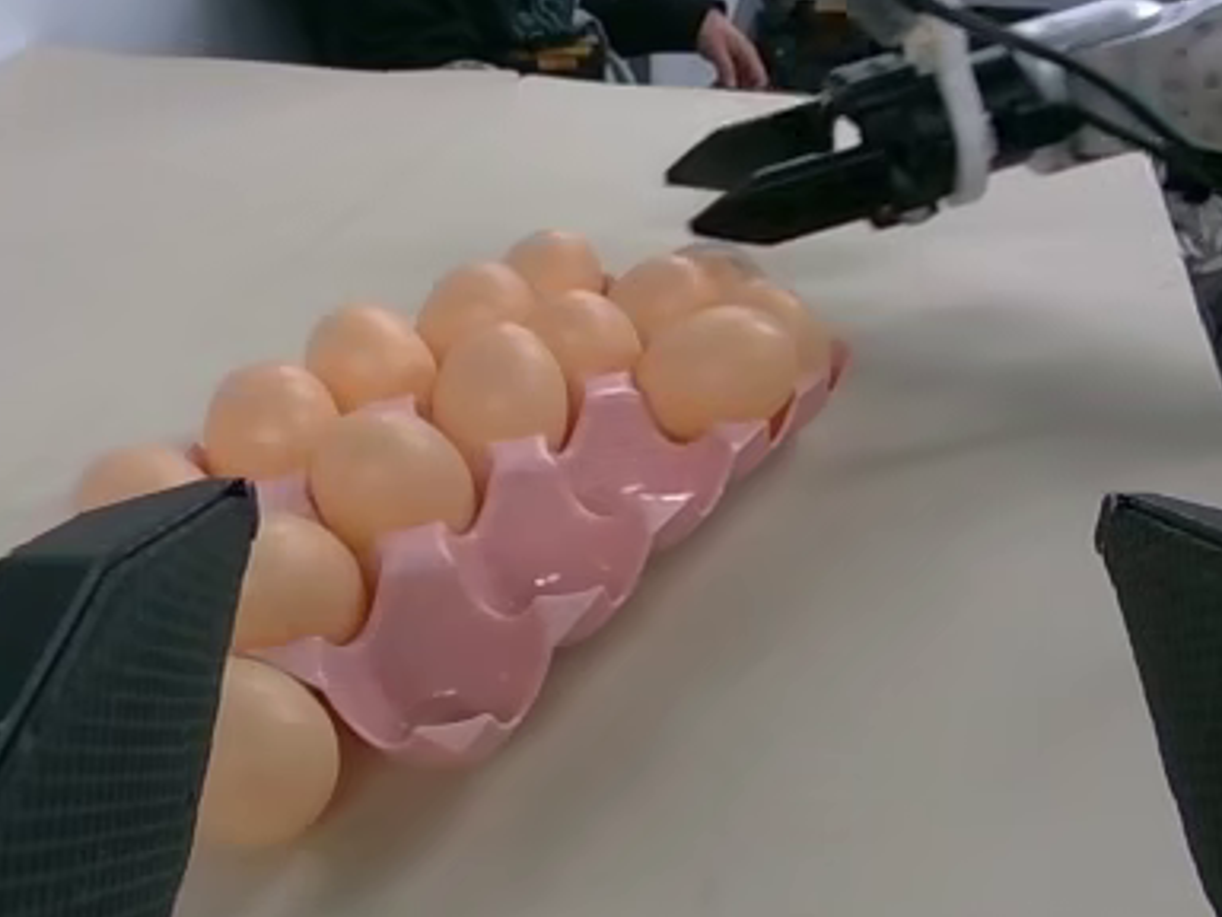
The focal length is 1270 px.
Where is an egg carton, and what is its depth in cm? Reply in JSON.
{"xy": [475, 609], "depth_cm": 26.9}
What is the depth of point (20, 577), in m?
0.07
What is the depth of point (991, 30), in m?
0.42
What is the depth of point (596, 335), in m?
0.34
